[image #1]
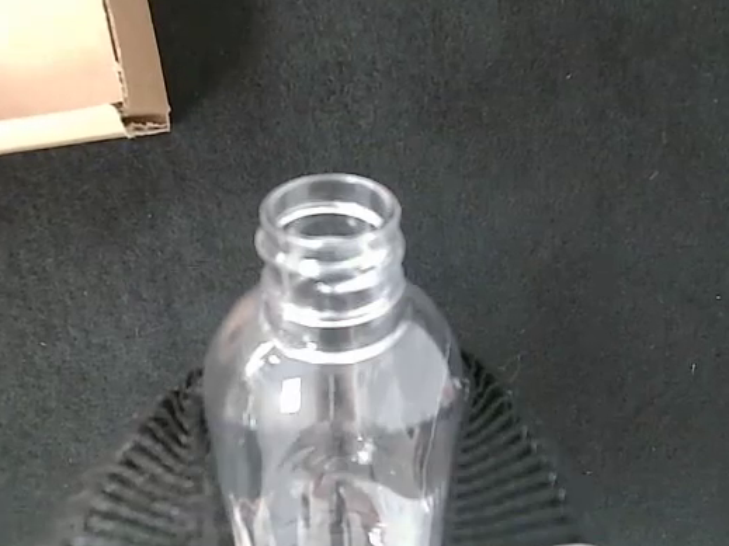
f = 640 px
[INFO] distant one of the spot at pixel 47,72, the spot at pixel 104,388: the spot at pixel 104,388
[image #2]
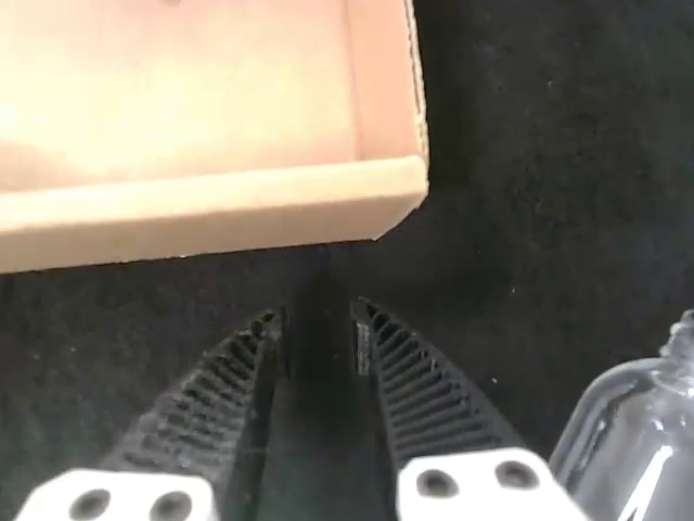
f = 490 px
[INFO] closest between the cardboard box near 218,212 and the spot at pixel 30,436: the cardboard box near 218,212
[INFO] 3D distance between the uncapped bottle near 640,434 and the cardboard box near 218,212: 11.9 cm
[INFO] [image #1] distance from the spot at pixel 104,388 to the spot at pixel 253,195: 8.5 cm
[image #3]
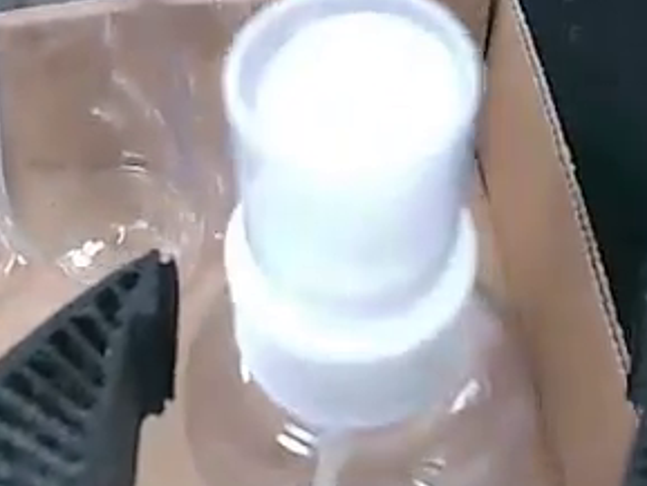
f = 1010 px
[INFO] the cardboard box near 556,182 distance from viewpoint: 19.2 cm
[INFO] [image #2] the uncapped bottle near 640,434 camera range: 12.6 cm
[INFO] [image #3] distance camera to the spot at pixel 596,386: 17.8 cm
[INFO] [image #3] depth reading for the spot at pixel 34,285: 22.6 cm
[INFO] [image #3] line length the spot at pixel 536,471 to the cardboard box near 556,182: 5.6 cm
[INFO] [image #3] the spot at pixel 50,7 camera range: 16.4 cm
